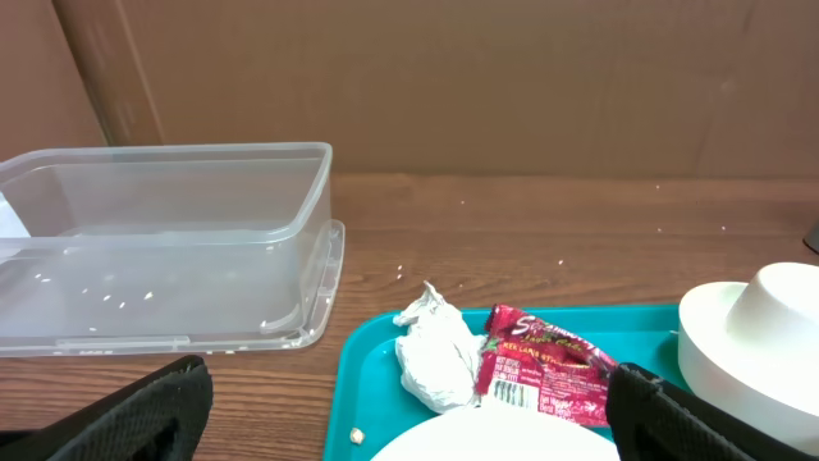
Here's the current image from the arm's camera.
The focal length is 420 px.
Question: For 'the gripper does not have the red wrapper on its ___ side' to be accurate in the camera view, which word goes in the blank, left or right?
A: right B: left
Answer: B: left

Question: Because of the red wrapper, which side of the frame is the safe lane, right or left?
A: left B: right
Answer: A: left

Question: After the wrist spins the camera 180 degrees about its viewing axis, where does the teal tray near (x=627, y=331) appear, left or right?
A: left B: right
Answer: A: left

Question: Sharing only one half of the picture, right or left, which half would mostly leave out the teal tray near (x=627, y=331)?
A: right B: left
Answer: B: left

